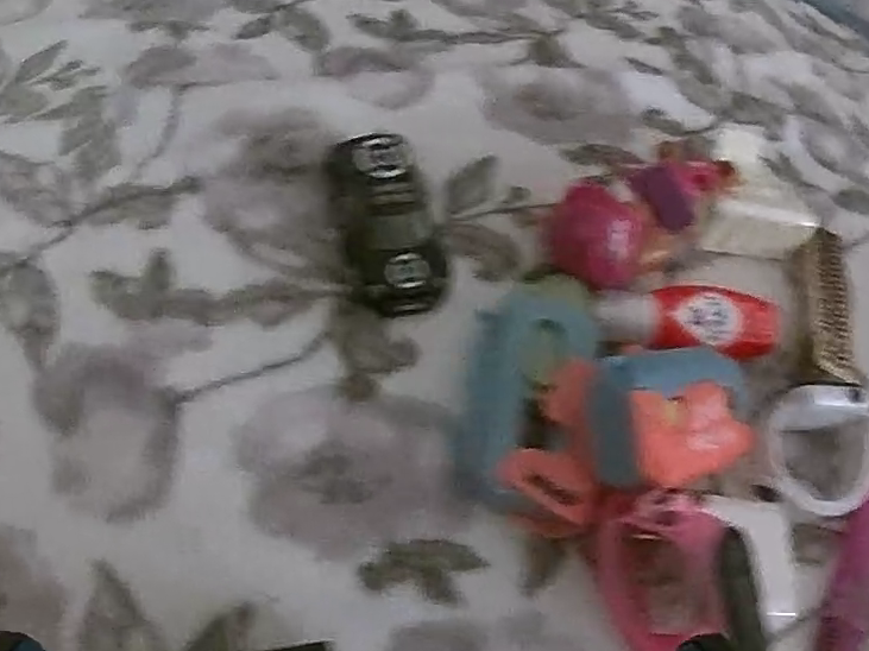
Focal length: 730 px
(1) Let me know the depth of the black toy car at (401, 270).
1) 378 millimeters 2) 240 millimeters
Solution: 2
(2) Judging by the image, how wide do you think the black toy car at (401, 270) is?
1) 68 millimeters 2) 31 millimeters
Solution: 2
